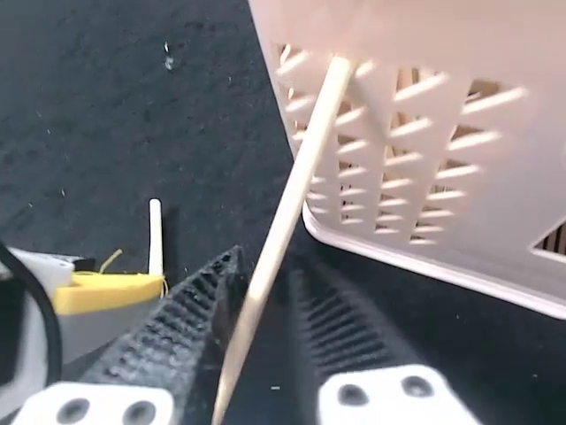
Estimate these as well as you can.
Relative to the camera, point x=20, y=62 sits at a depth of 33 centimetres.
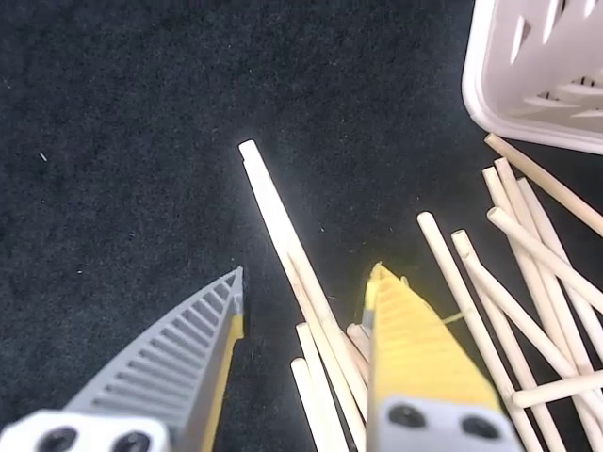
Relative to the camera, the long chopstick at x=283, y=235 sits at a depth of 16 centimetres.
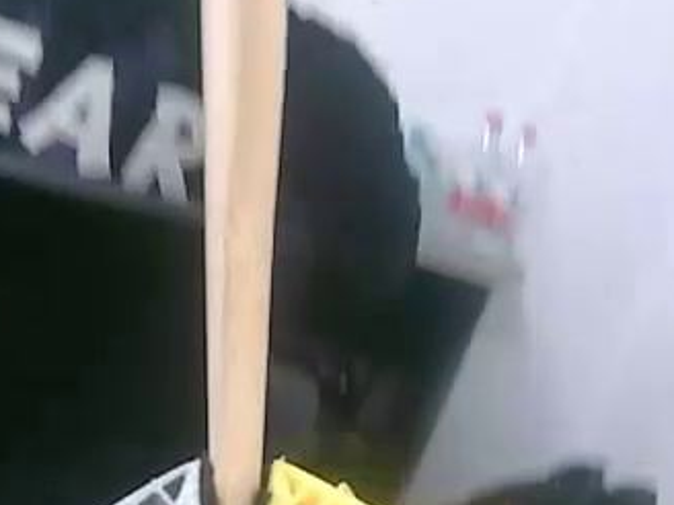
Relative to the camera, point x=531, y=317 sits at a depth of 184 centimetres.
